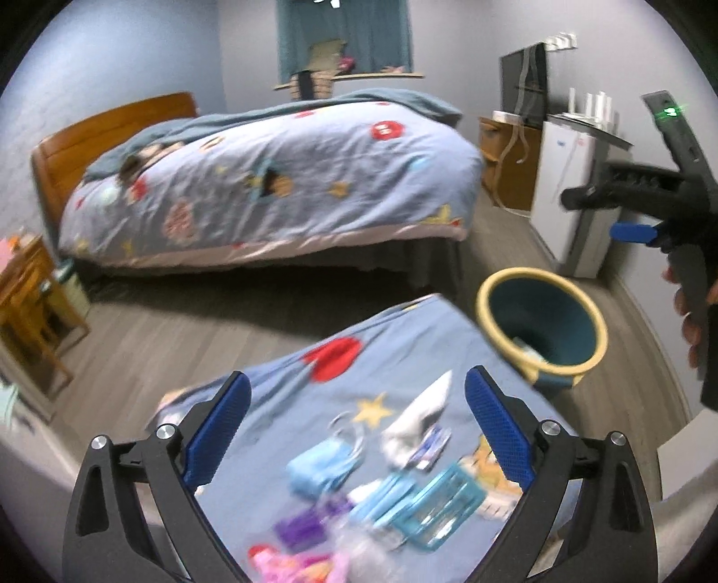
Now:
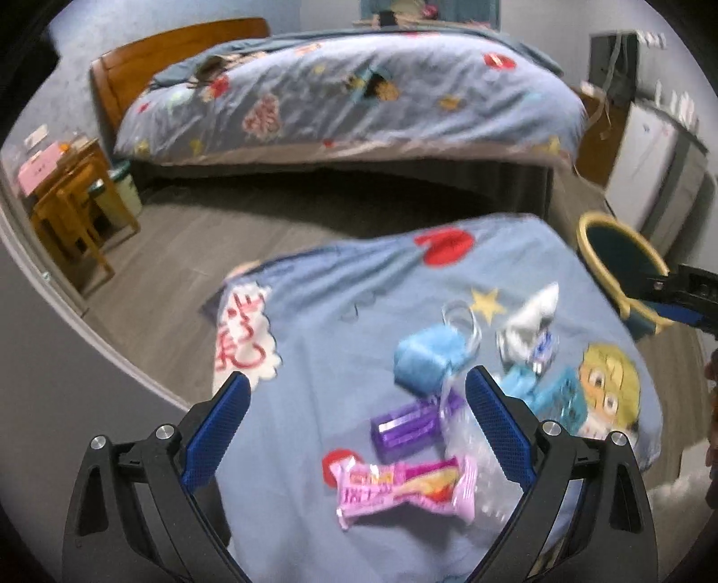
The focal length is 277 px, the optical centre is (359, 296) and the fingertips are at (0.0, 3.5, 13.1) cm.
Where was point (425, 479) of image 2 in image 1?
[315, 568]
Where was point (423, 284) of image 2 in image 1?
[313, 401]
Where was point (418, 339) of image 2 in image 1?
[303, 459]
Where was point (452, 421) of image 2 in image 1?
[330, 526]
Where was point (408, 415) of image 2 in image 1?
[305, 516]
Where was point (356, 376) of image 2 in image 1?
[263, 489]
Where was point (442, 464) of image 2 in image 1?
[327, 557]
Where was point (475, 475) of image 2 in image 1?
[345, 569]
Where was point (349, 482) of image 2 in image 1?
[269, 568]
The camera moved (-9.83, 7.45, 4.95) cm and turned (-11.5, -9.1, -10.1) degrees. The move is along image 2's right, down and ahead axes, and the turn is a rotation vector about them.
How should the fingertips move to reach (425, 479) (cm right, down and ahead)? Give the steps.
Match in image 1: (315, 568)
Lens distortion: too large to triangulate
Depth ≈ 16.0 cm
Right of the camera ≈ 4.7 cm
Down from the camera ≈ 13.0 cm
From the fingertips = (right, down, depth) − fingertips = (4.7, 13.0, 16.0) − (0.0, 3.5, 13.1) = (4.7, 9.5, 2.9) cm
Would the fingertips close on that exact spot? no
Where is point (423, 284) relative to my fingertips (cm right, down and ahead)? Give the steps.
Match in image 1: (313, 401)
Lens distortion: too large to triangulate
Depth ≈ 32.1 cm
Right of the camera ≈ 7.7 cm
Down from the camera ≈ -1.3 cm
From the fingertips = (right, down, depth) − fingertips = (7.7, -1.3, 32.1) − (0.0, 3.5, 13.1) = (7.7, -4.8, 19.0) cm
Would the fingertips close on that exact spot? no
